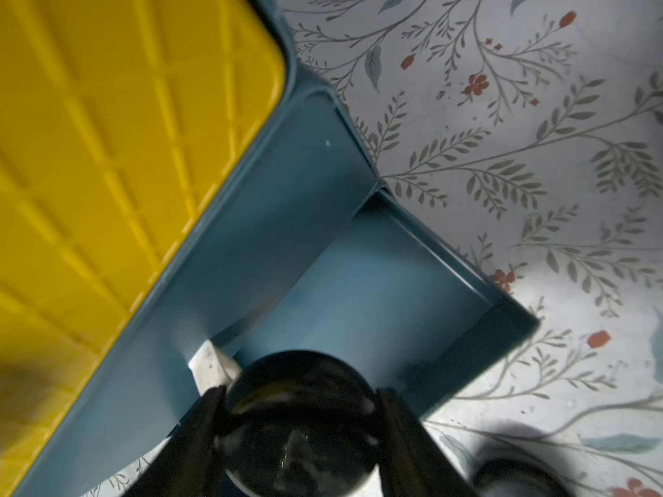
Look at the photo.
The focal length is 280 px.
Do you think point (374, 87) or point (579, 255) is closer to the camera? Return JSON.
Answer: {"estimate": "point (579, 255)"}
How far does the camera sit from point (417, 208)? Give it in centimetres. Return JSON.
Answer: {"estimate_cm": 19.1}
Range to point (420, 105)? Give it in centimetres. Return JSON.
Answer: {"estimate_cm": 19.4}
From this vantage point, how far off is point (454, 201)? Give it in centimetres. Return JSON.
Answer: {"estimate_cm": 18.3}
